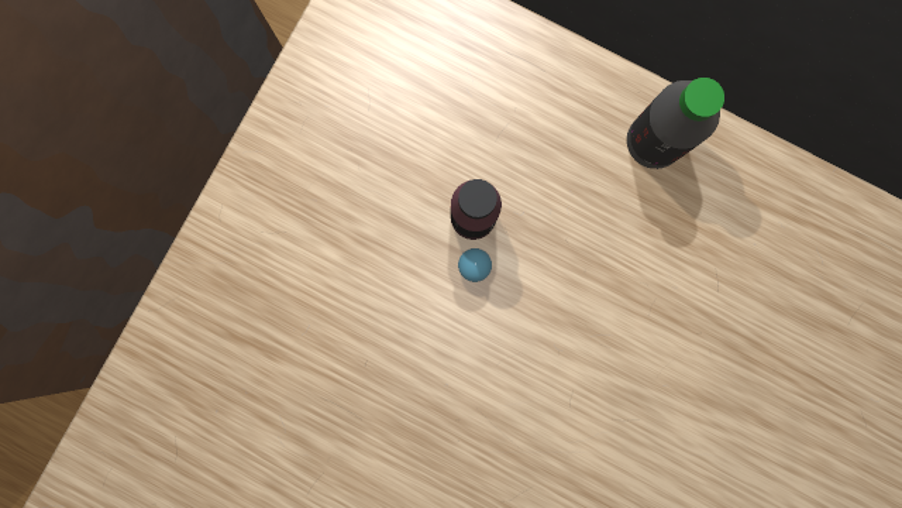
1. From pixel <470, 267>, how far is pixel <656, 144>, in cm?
18.9
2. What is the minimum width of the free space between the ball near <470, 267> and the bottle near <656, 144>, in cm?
16.3
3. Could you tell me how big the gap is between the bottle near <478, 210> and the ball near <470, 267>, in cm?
0.9
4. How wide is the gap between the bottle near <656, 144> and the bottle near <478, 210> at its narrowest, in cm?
13.6
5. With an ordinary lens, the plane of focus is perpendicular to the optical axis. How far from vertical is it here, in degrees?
85
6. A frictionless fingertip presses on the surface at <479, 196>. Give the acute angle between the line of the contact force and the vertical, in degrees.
0
